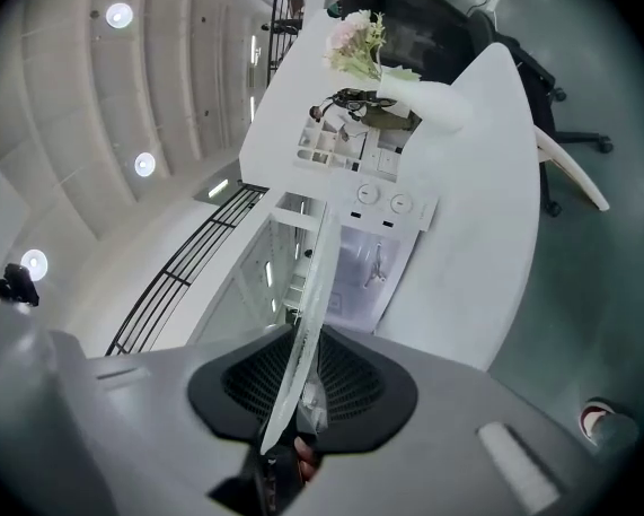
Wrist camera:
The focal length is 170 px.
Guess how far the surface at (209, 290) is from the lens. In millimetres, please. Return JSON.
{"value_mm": 2409}
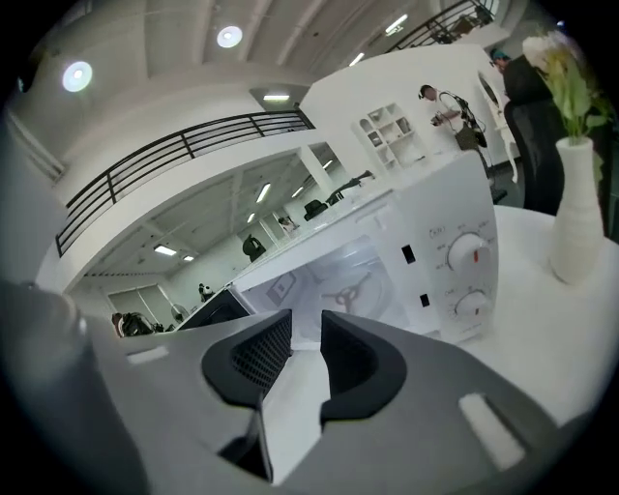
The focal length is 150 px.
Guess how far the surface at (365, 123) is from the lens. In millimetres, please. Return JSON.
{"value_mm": 2031}
